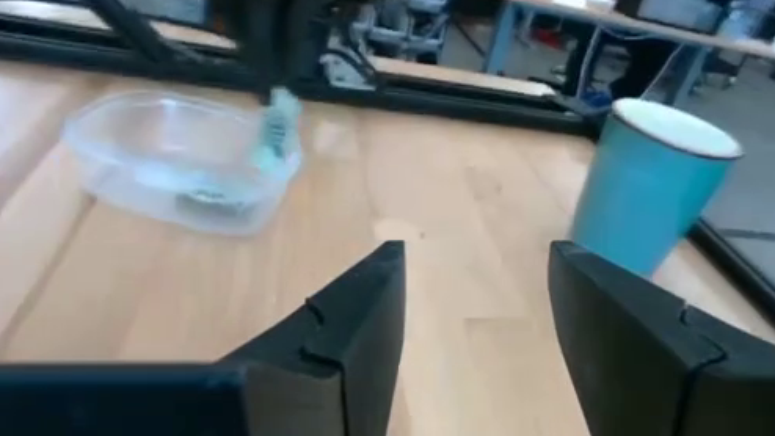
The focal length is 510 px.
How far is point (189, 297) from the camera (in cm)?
28.5
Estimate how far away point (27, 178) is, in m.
0.338
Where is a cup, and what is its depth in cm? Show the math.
Location: (651, 187)
Opposite edges: (593, 159), (700, 212)
Span in the image = √((700 − 593)² + (212 − 159)²) = 119 px
Real span ≈ 8.4 cm
Depth = focal length × real span / span in the image = 510 × 8.4 / 119 = 36.0 cm
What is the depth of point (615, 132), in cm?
36.9
